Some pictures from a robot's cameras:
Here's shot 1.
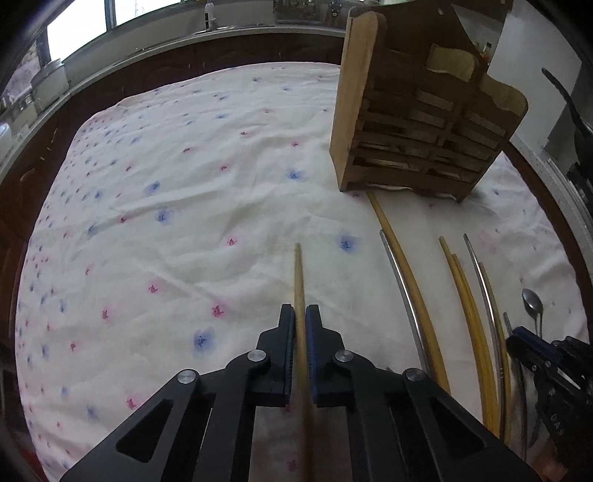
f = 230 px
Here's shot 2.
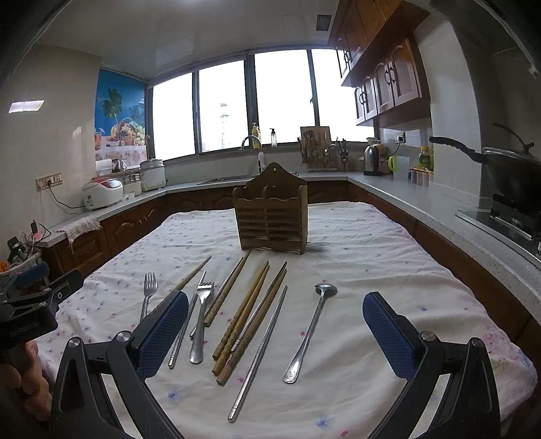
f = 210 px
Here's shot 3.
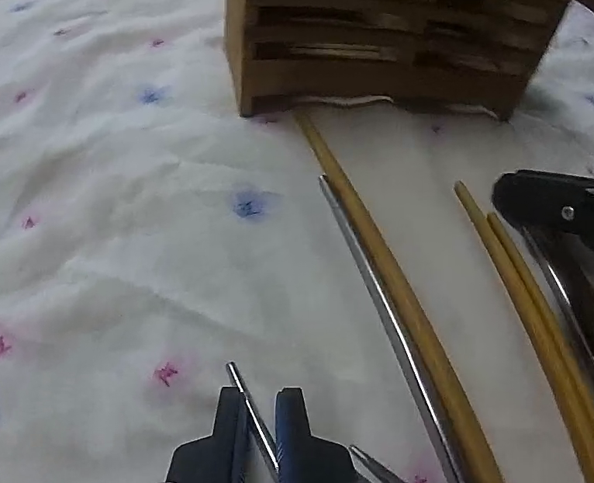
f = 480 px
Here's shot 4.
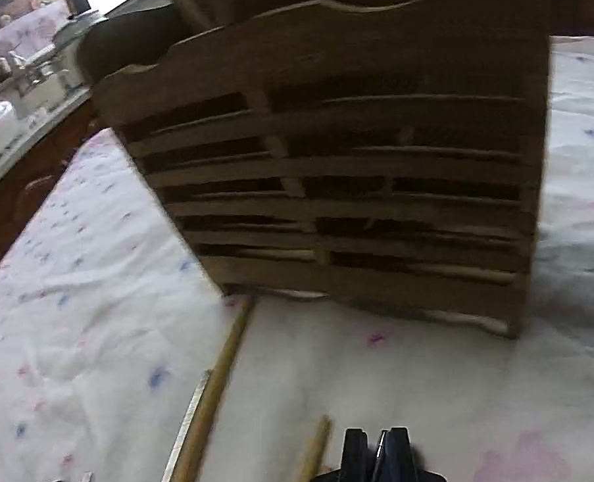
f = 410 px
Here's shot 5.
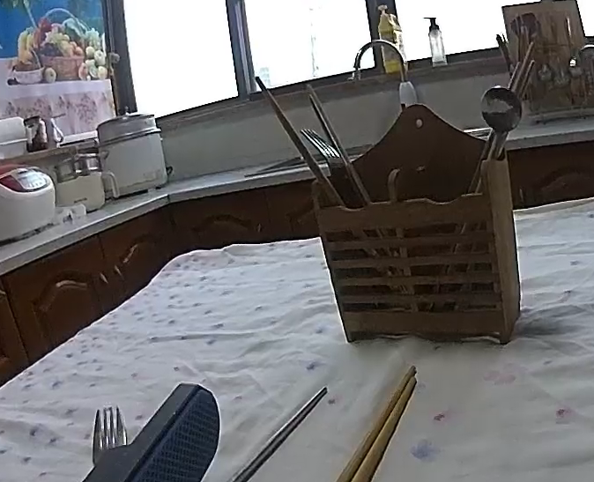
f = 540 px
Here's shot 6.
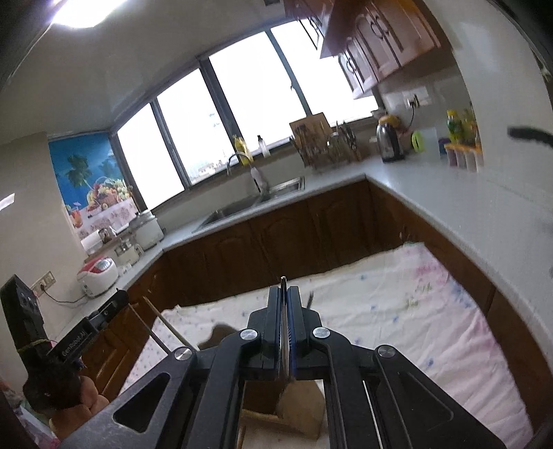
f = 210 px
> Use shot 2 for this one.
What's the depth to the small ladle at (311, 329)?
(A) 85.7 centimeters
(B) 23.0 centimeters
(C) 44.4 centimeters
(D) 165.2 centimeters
B
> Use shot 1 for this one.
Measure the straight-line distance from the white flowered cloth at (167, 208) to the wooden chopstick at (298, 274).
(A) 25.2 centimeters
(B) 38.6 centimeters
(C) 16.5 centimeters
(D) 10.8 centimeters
D
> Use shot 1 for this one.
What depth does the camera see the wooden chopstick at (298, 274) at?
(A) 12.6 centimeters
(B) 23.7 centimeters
A
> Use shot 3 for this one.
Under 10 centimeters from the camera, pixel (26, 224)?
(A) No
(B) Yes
A
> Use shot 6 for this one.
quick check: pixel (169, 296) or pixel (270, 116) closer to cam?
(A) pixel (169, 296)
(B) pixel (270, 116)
A
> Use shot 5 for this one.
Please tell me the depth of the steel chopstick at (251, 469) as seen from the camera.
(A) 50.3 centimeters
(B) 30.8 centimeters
B
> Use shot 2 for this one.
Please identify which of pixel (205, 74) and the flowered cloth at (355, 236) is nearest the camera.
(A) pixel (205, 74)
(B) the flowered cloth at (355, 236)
B
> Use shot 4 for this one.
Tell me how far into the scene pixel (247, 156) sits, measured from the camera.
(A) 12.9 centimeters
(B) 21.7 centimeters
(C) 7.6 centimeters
A
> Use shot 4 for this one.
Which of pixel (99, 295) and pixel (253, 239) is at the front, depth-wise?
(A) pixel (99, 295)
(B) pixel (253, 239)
B
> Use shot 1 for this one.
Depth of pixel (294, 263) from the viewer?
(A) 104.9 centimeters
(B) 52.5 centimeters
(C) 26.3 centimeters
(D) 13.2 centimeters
D
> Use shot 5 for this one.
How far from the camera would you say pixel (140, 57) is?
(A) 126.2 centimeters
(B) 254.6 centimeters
B
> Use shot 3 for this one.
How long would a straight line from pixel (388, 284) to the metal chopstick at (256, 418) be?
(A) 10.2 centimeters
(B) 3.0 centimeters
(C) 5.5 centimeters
C
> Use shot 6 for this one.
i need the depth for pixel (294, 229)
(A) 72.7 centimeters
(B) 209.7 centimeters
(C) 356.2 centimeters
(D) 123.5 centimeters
D
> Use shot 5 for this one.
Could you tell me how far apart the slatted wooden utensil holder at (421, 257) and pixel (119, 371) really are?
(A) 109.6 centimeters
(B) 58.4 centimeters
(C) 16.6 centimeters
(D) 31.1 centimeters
D
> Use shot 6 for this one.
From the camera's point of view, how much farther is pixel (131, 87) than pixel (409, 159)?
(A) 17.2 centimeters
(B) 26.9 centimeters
B
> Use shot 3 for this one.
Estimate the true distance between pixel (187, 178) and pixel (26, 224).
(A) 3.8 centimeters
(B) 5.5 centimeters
B
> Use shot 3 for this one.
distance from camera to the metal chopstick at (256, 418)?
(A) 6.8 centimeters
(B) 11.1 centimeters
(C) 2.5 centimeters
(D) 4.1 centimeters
B
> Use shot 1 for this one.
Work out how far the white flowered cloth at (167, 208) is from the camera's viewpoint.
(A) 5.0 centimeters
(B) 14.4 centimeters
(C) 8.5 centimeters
B
